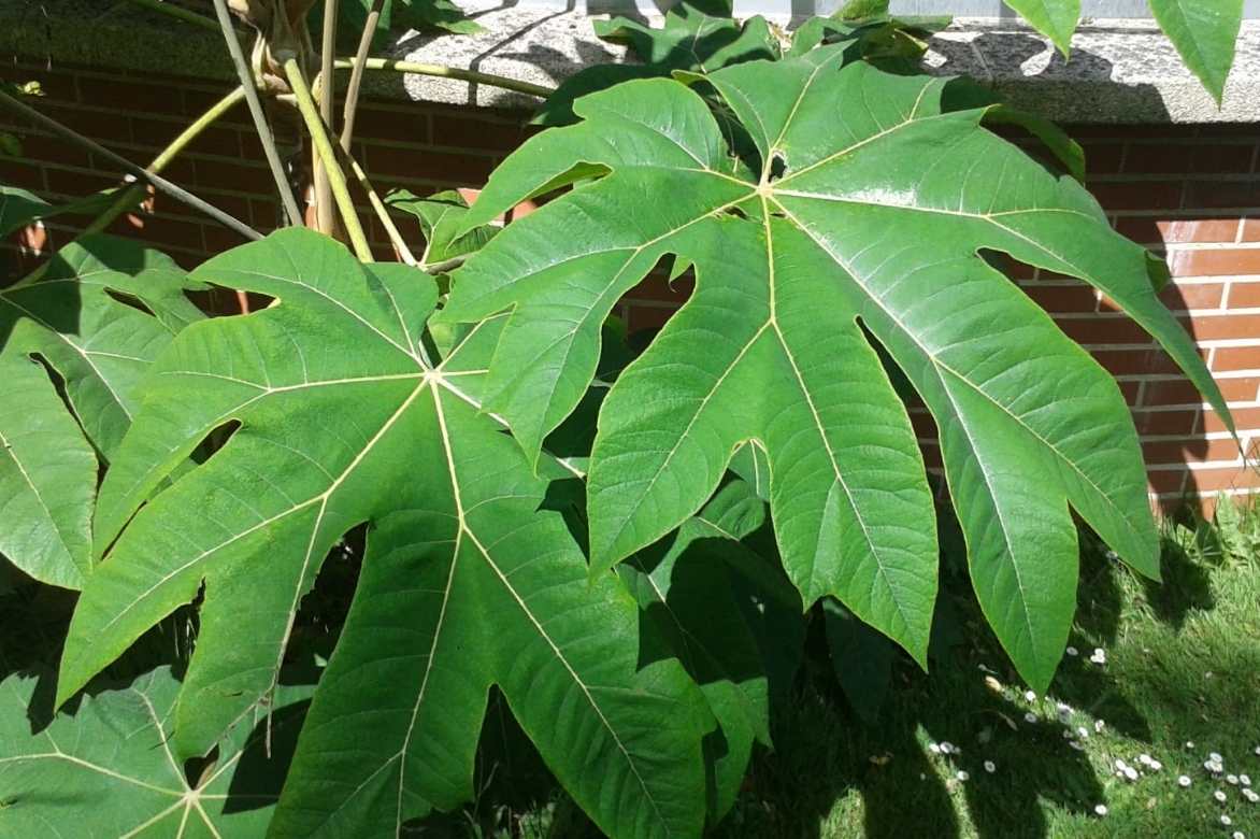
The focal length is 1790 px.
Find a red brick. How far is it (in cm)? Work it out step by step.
Location: (477, 133)
Edge pixels: (433, 131), (535, 132)
Apparent size = √((535 − 433)² + (132 − 131)²) = 102 px
True size ≈ 19.6 cm
Depth = focal length × true size / apparent size = 1790 × 19.6 / 102 = 344.0 cm
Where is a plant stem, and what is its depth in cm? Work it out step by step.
Location: (155, 168)
Edge pixels: (9, 286), (243, 89)
Apparent size = √((243 − 9)² + (286 − 89)²) = 306 px
True size ≈ 48.4 cm
Depth = focal length × true size / apparent size = 1790 × 48.4 / 306 = 283.1 cm
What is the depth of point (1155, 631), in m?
3.530
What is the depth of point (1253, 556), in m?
3.725
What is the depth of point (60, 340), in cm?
250.1
